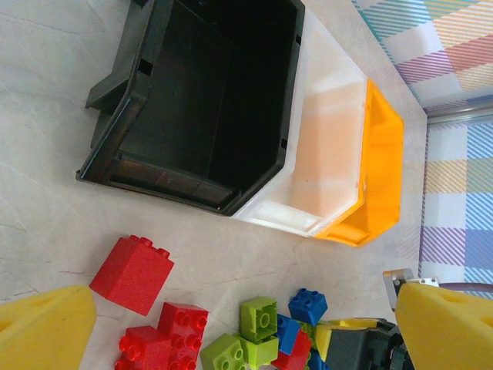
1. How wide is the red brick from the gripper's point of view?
1.7 in
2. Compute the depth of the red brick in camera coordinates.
7.5 in
